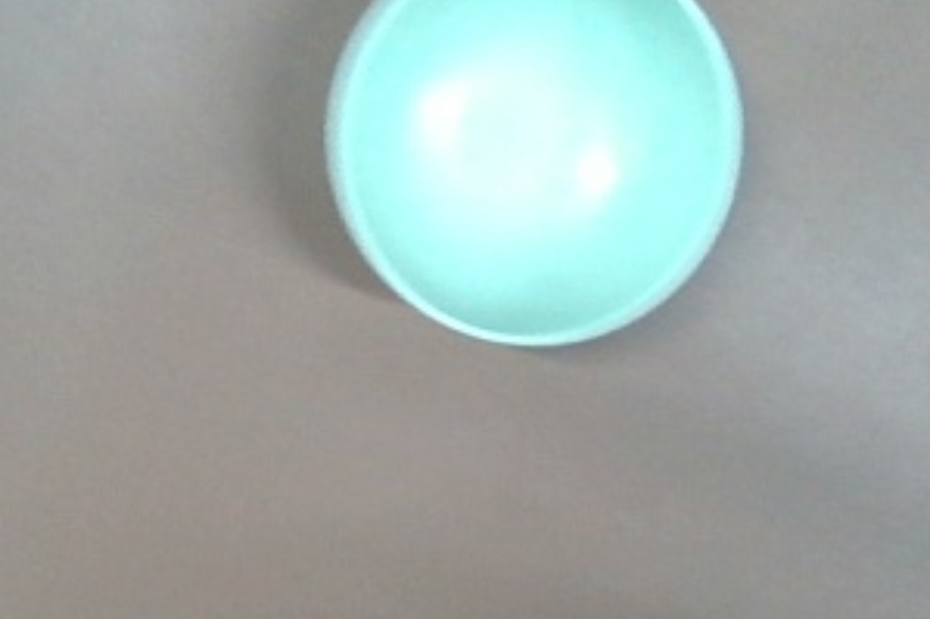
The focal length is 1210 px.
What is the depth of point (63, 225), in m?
0.449
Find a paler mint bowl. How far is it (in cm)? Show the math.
Pixel: (533, 135)
Opposite edges: (325, 136), (741, 136)
Apparent span = 741 - 325 = 416 px
True span: about 14.0 cm
Depth = focal length * true span / apparent span = 1210 * 14.0 / 416 = 40.7 cm
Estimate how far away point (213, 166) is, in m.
0.448
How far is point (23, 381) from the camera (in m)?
0.461
